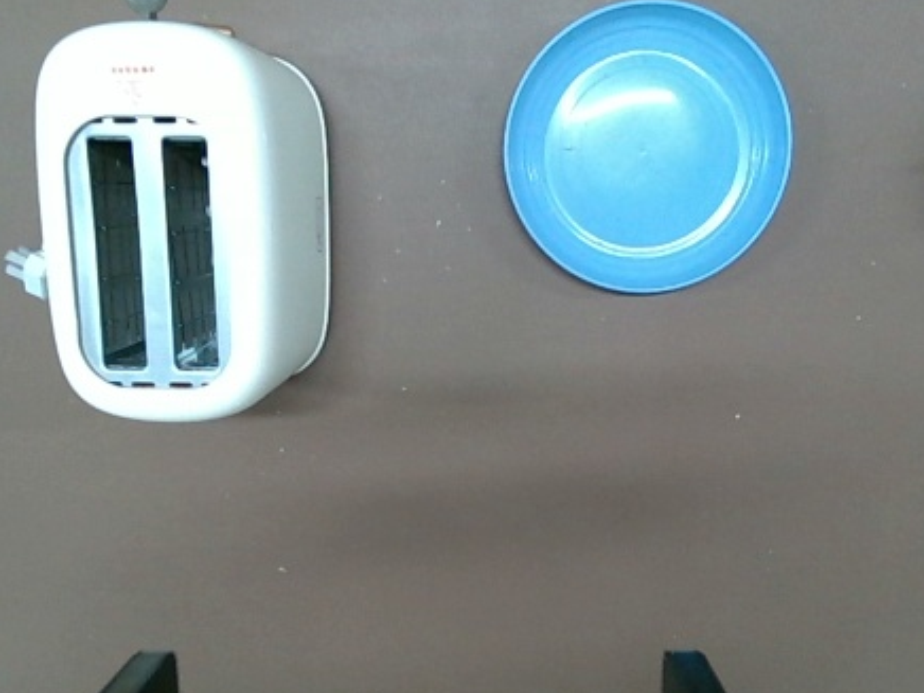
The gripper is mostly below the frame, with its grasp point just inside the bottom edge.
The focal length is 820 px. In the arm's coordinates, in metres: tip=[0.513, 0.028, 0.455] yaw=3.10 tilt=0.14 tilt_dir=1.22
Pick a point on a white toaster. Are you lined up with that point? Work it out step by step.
White toaster: pixel (183, 221)
Going straight down, the gripper lands at: (489, 303)
Offset right in the image ≈ -0.170 m
Offset up in the image ≈ 0.073 m
Image right, in the arm's axes = (cos(yaw), sin(yaw)) = (cos(3.10), sin(3.10)) = (-0.999, 0.042)
Image up, in the arm's axes = (-sin(yaw), cos(yaw)) = (-0.042, -0.999)
Move = offset right × image right + offset up × image up = -0.170 × (-0.999, 0.042) + 0.073 × (-0.042, -0.999) = (0.167, -0.080) m
New position = tip + move = (0.513, 0.028) + (0.167, -0.080) = (0.680, -0.052) m
Distance to move = √(0.167² + (-0.080)²) = 0.185 m
Lined up (within 0.02 m)? 0.185 ≥ 0.02, so no
